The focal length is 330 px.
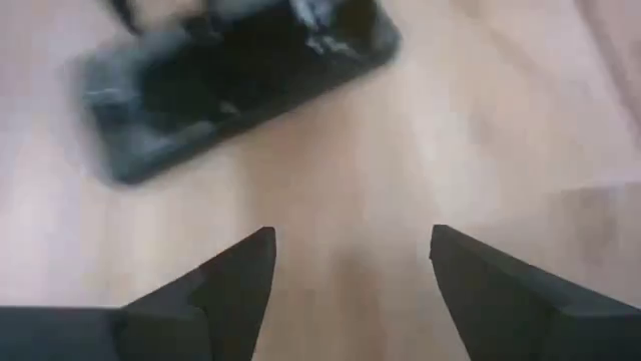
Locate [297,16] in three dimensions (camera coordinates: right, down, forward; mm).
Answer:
(-12, -85, 166)

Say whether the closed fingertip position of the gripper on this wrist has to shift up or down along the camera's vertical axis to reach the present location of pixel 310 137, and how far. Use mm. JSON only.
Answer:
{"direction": "up", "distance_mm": 39}

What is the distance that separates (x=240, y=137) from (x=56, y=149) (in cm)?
9.4

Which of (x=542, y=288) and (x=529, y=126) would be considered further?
(x=529, y=126)

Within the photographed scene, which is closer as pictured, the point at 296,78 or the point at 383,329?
the point at 383,329

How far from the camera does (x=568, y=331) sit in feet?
0.18

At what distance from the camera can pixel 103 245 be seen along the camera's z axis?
0.14 meters

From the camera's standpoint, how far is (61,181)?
0.504ft

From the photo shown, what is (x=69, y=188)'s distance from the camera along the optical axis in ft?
0.50

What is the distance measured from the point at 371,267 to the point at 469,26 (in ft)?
0.42

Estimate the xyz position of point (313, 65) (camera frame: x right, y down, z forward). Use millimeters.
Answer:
(-3, -56, 156)

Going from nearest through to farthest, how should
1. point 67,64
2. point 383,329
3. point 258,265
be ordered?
1. point 258,265
2. point 383,329
3. point 67,64

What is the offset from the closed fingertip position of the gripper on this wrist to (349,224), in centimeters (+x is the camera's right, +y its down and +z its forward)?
(0.1, -0.1, 2.7)

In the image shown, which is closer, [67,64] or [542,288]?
[542,288]

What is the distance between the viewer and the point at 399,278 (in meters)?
0.13

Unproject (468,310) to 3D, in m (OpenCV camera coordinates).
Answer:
(0.038, 0.033, 0.084)

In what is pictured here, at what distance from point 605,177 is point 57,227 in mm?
239

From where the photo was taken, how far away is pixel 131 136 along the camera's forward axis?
0.15 m

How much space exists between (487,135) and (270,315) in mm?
119

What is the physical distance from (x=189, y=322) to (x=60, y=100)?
0.577 ft

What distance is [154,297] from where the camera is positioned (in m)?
0.06

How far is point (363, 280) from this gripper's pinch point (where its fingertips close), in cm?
2.9

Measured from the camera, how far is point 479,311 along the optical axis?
0.08 m

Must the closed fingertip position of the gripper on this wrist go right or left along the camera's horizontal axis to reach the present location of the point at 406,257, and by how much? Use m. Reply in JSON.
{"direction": "right", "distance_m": 0.024}

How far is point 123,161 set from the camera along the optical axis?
0.15m

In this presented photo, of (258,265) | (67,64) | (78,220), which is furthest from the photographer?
(67,64)

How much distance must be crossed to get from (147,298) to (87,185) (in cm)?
12.2
